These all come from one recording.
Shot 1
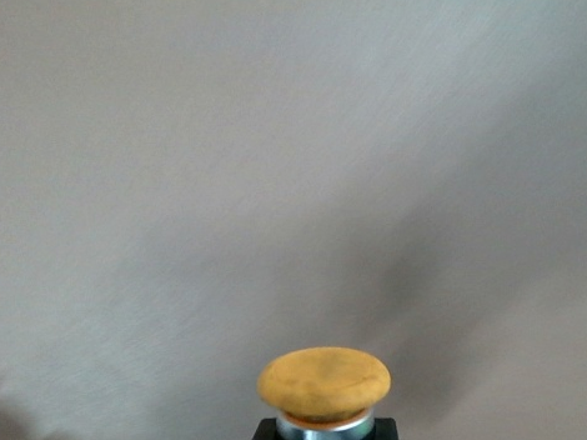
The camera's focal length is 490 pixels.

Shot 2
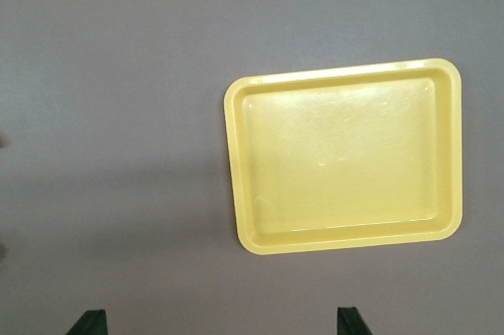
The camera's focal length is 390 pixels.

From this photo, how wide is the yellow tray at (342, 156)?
33.6 centimeters
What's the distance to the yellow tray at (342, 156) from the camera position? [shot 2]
59.0 centimeters
